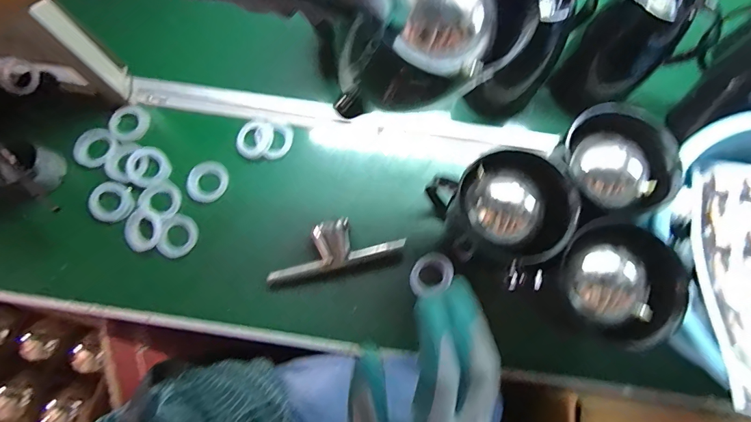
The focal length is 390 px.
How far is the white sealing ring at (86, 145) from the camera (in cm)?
61.4
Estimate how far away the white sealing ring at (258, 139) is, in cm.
62.1
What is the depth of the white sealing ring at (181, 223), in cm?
58.8
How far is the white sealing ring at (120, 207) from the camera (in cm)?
58.8
